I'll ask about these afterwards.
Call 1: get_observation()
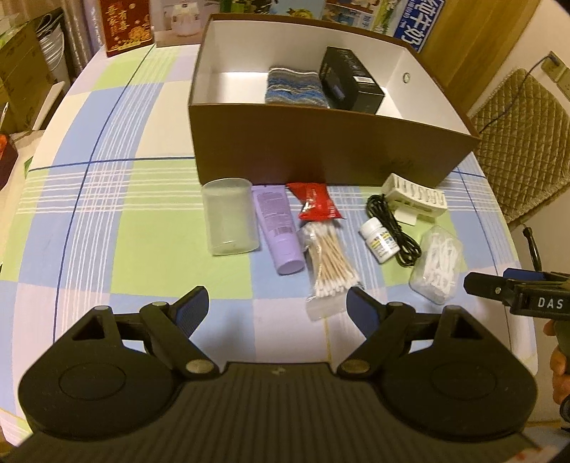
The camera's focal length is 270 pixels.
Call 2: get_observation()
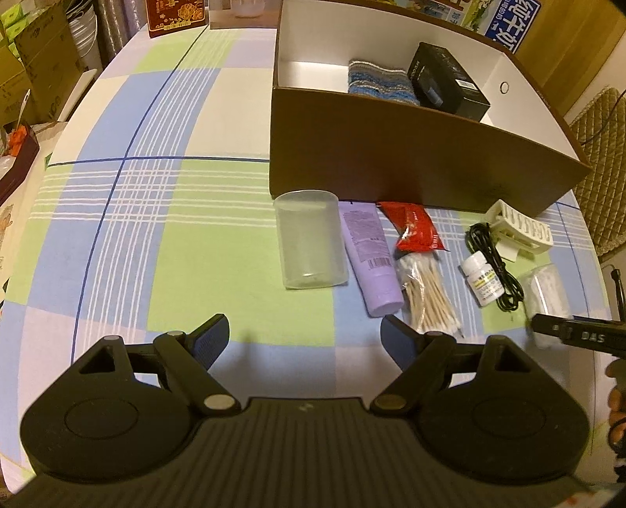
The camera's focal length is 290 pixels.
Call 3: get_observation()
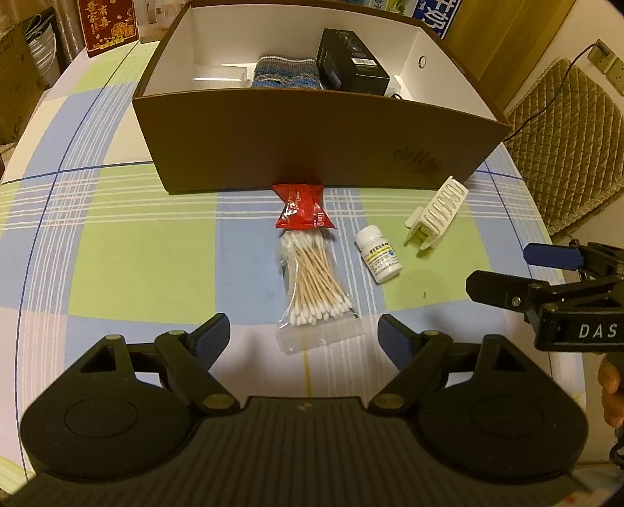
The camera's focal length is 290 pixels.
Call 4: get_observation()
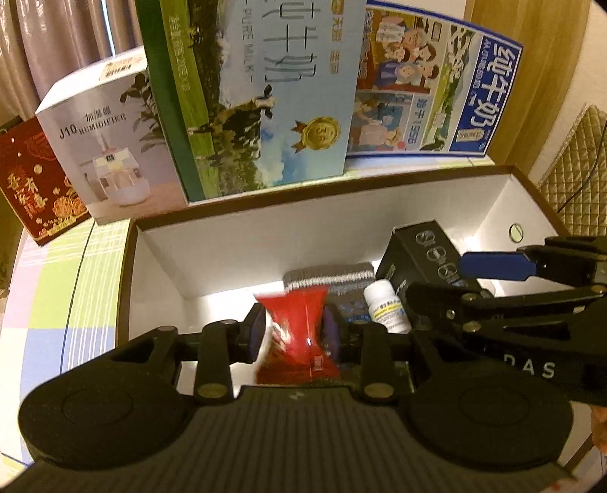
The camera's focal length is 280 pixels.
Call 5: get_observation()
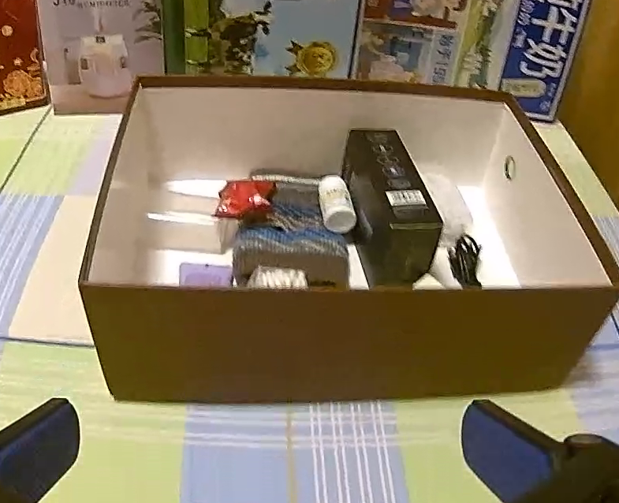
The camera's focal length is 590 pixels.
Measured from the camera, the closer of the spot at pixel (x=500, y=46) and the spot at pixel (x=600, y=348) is the spot at pixel (x=600, y=348).
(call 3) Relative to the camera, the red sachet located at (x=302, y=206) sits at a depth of twenty-five centimetres.
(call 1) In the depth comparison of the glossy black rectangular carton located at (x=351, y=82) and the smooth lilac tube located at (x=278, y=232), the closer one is the smooth lilac tube.
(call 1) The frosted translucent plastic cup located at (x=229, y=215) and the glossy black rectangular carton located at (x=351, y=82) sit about twenty-four centimetres from each other.
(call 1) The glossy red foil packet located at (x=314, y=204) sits twenty-eight centimetres from the camera.
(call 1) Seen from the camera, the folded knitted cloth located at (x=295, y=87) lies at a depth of thirty-six centimetres.
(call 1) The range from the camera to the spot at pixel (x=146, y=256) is twenty-five centimetres.
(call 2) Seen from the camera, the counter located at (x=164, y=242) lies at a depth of twenty-three centimetres.
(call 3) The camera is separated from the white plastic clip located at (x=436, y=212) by twenty-five centimetres.
